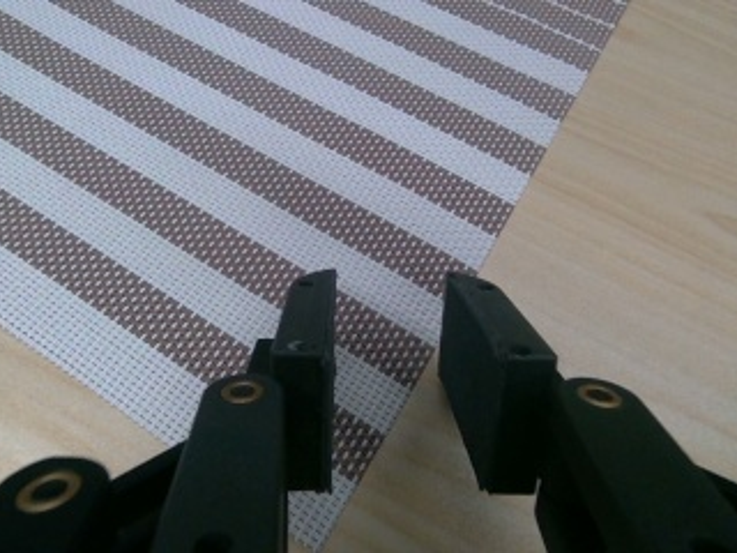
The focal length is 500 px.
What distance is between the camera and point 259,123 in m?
0.141

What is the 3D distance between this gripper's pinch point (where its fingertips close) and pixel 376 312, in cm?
0.7

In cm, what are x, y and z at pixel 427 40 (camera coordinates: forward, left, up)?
(16.3, -1.9, 7.6)

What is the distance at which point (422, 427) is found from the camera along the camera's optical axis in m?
0.111

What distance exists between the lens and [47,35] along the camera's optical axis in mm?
148

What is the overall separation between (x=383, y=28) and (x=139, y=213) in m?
0.098

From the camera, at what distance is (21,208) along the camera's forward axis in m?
0.122

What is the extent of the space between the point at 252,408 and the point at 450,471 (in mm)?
60

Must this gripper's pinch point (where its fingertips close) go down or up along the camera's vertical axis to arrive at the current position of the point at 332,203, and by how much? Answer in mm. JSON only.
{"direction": "up", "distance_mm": 26}

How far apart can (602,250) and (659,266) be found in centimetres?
1.5

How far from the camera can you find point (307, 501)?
10.1cm

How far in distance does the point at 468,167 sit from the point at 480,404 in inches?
3.28

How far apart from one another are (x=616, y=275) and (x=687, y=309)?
0.062 feet

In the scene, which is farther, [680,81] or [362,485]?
[680,81]

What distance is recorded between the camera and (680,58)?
17.0cm

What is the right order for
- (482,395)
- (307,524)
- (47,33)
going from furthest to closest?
1. (47,33)
2. (307,524)
3. (482,395)

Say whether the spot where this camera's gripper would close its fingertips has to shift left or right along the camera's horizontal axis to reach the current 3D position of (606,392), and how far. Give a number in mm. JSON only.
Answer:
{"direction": "right", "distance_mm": 29}

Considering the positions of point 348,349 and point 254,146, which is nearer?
point 348,349

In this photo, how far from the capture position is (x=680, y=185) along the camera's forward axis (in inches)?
5.81

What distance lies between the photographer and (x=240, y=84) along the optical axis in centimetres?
14.7

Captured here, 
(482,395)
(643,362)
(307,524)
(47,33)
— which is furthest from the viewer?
(47,33)

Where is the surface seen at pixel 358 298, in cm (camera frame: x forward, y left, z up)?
(12.2, 0.3, -0.5)

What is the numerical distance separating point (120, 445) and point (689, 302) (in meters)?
0.140

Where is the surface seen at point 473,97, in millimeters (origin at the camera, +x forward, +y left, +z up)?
(154, -32, 54)

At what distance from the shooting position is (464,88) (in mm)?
155

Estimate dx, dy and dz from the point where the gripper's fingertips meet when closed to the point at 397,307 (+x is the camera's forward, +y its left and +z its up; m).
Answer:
(0.009, -0.004, -0.001)
